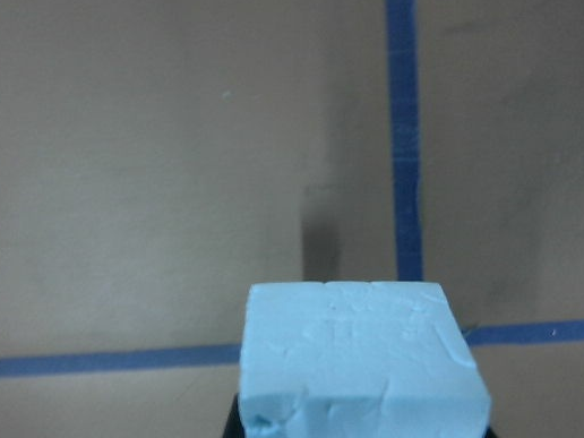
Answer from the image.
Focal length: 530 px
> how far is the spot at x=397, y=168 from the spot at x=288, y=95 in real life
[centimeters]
about 5.1 cm
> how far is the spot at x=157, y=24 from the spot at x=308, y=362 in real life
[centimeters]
about 13.7 cm
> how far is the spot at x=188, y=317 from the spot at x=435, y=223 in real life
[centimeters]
about 11.4 cm
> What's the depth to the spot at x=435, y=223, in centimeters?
about 21.2 cm
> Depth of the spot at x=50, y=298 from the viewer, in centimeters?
about 23.3 cm
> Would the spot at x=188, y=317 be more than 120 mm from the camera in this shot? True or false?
true
